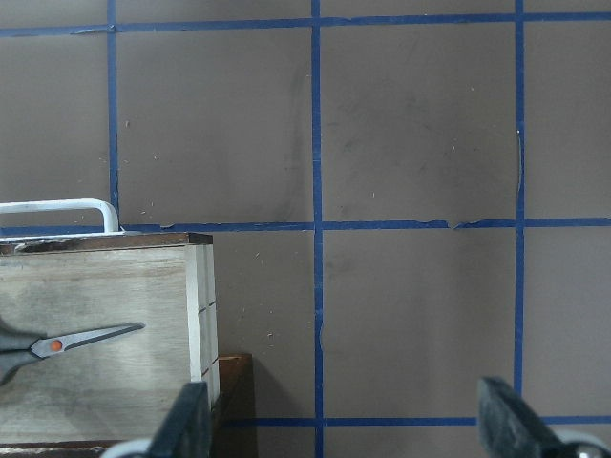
the handle at (69, 204) side-to-side offset from the jaws: left 9 in
Vertical direction from the gripper axis to the handle at (69, 204) in wrist view: up
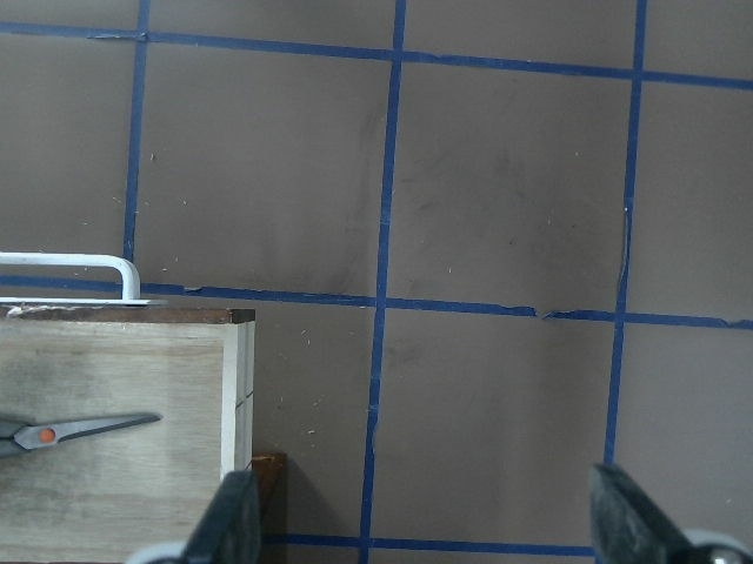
the handle at (51, 259) side-to-side offset from the jaws: left 9 in
Vertical direction from the gripper axis to the handle at (51, 259) in wrist view: up
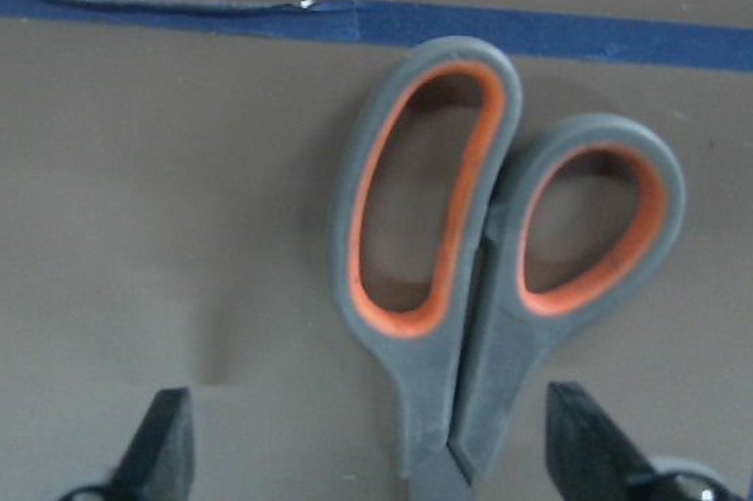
Vertical direction from the gripper axis to the scissor handle at (417, 343) in wrist view: up
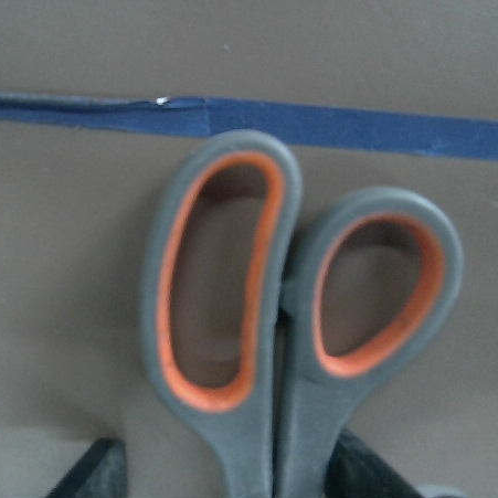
Vertical direction from the gripper axis to the scissor handle at (230, 414) in wrist view: up
